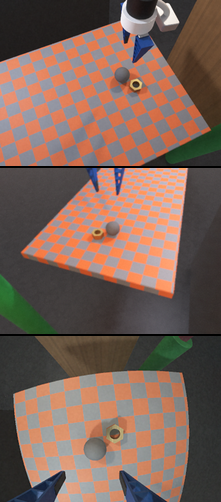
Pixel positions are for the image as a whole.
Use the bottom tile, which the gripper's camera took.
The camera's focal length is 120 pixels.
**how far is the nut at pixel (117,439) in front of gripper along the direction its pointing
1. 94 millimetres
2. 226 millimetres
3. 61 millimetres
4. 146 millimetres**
4.

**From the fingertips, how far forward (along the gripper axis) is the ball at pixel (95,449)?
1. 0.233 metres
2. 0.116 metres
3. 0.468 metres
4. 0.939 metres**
2.

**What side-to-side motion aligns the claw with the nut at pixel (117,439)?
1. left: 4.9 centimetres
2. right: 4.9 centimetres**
2.

